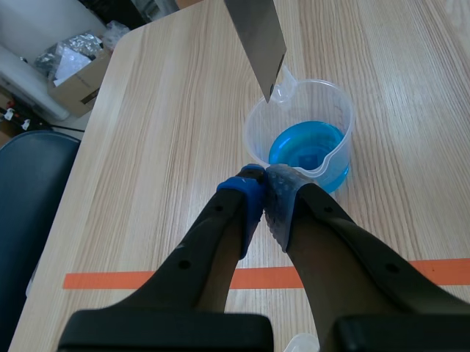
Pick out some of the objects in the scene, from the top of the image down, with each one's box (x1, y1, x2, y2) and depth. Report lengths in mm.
clear plastic bag: [103, 21, 130, 51], 2025 mm
clear plastic bag: [34, 32, 103, 79], 1942 mm
cardboard box: [48, 50, 110, 117], 1972 mm
clear plastic measuring cup: [243, 65, 355, 193], 299 mm
cardboard box: [0, 121, 21, 147], 1778 mm
dark blue chair: [0, 131, 80, 352], 481 mm
orange tape strip: [63, 259, 470, 289], 227 mm

